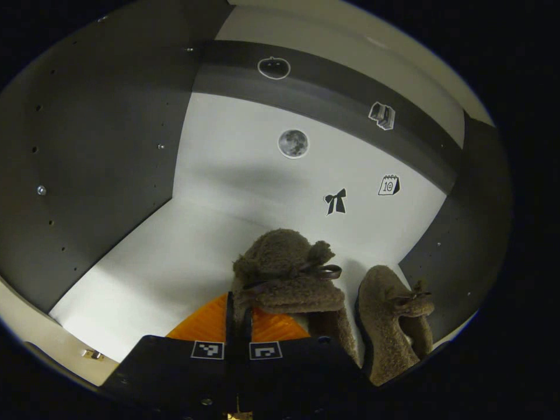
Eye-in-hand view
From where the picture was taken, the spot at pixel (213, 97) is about 195 millimeters away.
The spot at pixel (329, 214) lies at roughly 297 millimeters from the camera.
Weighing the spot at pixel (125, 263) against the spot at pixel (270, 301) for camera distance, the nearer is the spot at pixel (270, 301).
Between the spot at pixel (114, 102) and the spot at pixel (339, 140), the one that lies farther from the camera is the spot at pixel (339, 140).
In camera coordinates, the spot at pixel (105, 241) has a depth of 126 millimeters.
